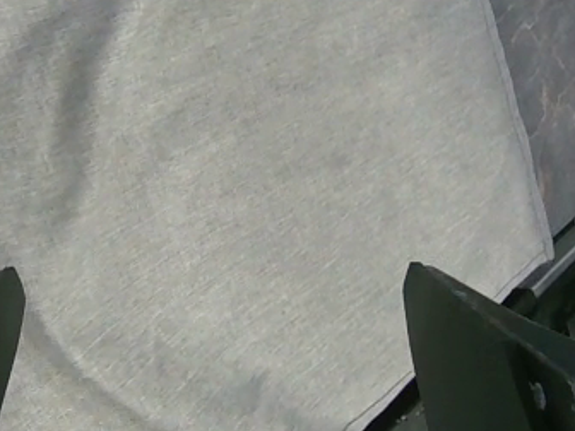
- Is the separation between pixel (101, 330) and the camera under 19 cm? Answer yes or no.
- No.
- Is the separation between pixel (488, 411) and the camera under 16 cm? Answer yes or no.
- Yes.
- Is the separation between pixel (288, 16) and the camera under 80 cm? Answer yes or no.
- Yes.
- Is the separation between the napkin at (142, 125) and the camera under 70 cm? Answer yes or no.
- Yes.
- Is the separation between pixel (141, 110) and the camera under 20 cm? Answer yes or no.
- No.
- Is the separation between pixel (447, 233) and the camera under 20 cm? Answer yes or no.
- No.
